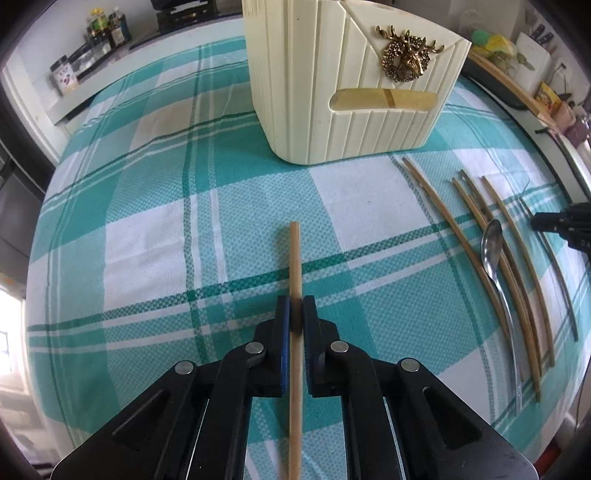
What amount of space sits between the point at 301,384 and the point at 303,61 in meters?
0.171

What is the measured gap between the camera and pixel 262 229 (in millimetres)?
147

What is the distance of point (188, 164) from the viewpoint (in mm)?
172

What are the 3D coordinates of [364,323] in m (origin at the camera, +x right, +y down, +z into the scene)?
(0.041, 0.046, 0.123)

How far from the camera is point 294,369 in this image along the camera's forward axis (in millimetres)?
106

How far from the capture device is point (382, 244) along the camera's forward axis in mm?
144

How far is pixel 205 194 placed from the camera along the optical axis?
0.521 feet

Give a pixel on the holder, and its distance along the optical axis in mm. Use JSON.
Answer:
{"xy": [332, 92], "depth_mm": 112}

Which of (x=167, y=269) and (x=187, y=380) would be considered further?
(x=167, y=269)

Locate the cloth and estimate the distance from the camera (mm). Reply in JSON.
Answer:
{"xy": [148, 229], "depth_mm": 147}

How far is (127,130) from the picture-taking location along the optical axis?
0.673ft

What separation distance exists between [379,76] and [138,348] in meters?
0.229

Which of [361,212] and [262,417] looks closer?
[262,417]

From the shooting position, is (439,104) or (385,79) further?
(439,104)

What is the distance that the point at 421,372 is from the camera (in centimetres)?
6.1

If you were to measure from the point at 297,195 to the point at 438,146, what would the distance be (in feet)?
0.556

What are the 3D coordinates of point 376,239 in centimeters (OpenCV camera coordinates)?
(5.5, -0.4, 14.6)

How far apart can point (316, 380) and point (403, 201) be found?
143 millimetres

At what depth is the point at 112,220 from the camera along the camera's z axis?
0.150 m
